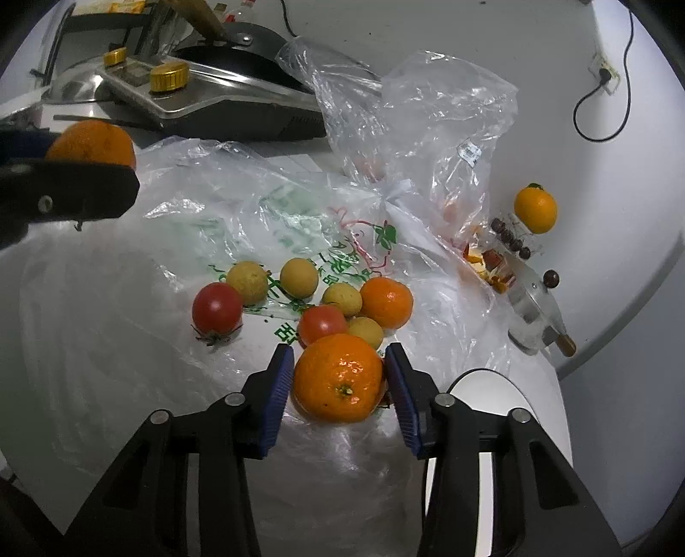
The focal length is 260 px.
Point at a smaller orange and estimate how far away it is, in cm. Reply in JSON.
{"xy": [386, 298], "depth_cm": 17.4}
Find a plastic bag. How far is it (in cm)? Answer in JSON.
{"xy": [317, 476], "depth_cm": 10.0}
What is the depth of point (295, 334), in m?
0.15
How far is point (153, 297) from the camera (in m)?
0.12
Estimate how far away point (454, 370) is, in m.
0.19
